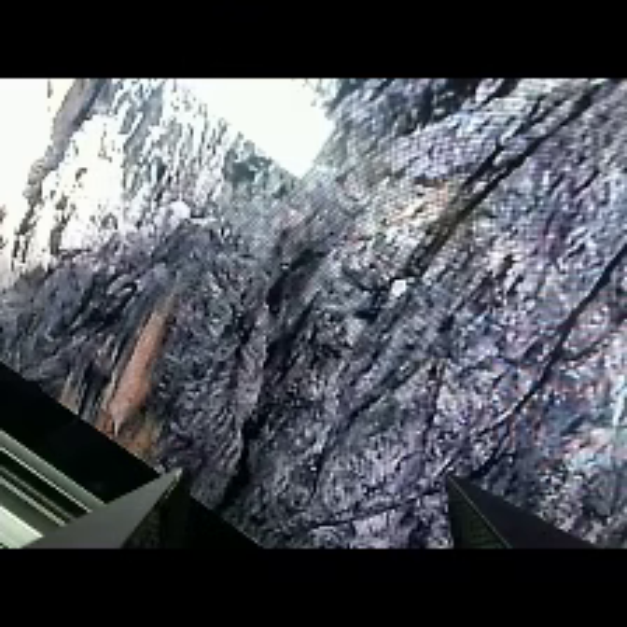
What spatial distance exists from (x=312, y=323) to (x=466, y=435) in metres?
0.089

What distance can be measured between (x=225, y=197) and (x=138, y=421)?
127mm

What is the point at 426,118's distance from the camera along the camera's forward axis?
0.878 ft

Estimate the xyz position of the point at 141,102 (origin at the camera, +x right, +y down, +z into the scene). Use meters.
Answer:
(-0.059, -0.112, 0.292)

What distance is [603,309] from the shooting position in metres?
0.272

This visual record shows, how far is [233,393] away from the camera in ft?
1.055

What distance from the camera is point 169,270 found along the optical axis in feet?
1.022

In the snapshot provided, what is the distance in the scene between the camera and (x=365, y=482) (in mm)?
319

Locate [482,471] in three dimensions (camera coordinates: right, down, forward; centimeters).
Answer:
(9.9, 5.8, 30.3)

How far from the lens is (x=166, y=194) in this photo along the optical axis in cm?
30.2

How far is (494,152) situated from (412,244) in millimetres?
49

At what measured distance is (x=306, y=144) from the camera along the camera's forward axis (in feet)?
0.922

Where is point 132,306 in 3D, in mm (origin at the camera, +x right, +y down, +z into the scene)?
(-70, -21, 322)

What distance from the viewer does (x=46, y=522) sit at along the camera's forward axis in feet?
1.093

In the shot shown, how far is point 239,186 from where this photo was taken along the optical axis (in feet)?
0.960

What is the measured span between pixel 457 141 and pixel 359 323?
0.289ft

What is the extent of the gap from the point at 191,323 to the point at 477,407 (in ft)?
0.463

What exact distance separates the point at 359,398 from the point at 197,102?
6.10 inches
